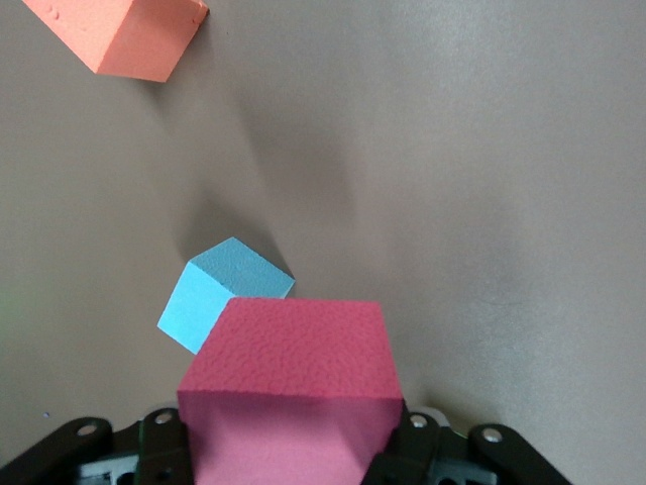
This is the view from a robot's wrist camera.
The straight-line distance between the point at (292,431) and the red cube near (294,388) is twelve millimetres.
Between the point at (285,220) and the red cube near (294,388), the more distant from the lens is the point at (285,220).
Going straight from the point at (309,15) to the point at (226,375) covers two hundred sixteen millimetres.
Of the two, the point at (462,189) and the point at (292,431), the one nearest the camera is the point at (292,431).
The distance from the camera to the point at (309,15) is two hundred thirty-four millimetres.
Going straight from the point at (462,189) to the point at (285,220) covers one hundred twenty-three millimetres.
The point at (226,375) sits one hundred ten millimetres from the camera.
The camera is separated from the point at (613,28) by two hundred millimetres.
